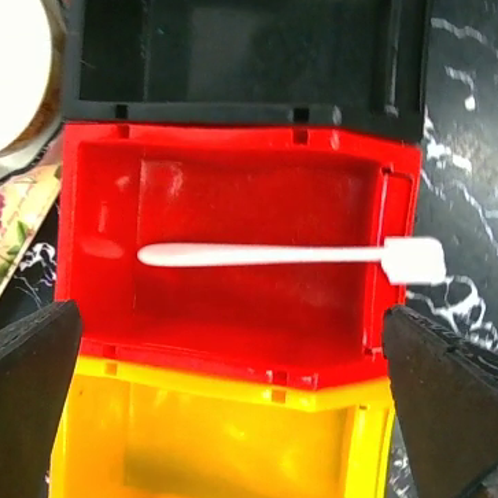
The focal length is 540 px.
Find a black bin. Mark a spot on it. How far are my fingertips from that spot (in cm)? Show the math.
Where the fingertips would meet: at (228, 318), depth ≈ 14.9 cm
Black bin: at (243, 18), depth ≈ 32.2 cm
Forward = object depth − fingertip depth = 32.2 − 14.9 = 17.3 cm
Right of the fingertips ≈ 0.7 cm
Down from the fingertips ≈ -15.9 cm
Straight-line distance = √(forward² + right² + down²) = √(17.3² + 0.7² + (-15.9)²) = 23.5 cm
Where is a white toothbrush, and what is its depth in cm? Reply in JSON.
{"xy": [412, 261], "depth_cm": 25.7}
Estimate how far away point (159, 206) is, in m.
0.343
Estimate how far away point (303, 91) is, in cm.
31.6
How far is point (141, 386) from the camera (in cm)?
34.9
